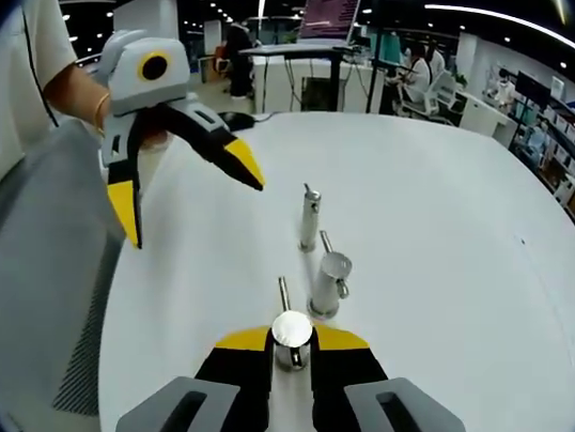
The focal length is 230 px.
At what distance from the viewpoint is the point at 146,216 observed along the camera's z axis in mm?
255

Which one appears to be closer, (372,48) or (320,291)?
(320,291)

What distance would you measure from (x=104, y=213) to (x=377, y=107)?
2.29 metres

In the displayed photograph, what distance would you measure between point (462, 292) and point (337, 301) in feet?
0.50

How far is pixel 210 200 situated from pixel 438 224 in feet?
0.99

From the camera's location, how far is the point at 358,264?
20.9 cm

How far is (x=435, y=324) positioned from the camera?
157 mm

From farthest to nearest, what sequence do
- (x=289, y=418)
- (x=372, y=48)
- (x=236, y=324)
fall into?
(x=372, y=48)
(x=236, y=324)
(x=289, y=418)

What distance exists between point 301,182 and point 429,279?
0.662ft

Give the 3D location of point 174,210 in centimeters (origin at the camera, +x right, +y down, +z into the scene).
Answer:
(-14.4, -0.9, 26.4)

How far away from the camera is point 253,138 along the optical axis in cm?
41.1

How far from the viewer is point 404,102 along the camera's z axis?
1.88 m

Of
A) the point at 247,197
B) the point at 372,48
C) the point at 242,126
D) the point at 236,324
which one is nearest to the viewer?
the point at 236,324

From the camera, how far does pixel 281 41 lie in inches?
141.97

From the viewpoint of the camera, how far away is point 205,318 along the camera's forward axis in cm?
16.7

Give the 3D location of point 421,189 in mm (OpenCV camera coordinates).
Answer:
(207, -43, 305)

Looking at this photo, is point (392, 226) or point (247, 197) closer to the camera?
point (392, 226)

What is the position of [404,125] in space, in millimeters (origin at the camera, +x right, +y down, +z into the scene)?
(314, -247, 518)

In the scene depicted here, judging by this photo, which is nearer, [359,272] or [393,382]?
[393,382]

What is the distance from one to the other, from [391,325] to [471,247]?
0.17m

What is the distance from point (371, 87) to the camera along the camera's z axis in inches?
63.85

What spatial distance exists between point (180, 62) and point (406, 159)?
0.39 meters

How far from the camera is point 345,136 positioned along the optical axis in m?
0.43
